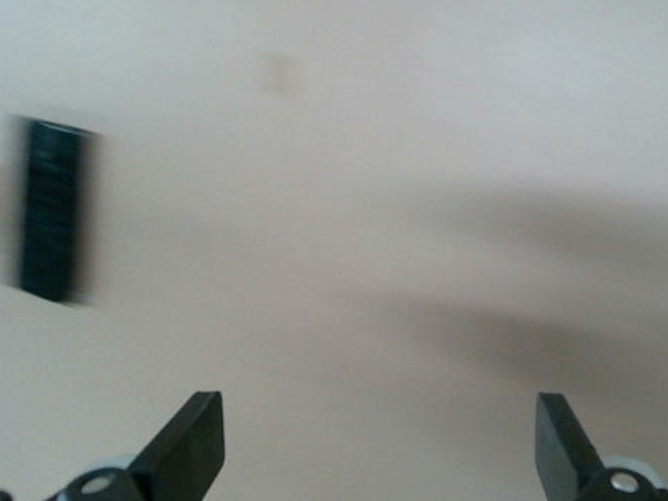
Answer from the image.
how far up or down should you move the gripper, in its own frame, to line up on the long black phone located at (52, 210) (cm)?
Move the gripper 3.1 cm up.
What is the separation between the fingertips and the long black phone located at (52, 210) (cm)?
The gap is 43.6 cm.
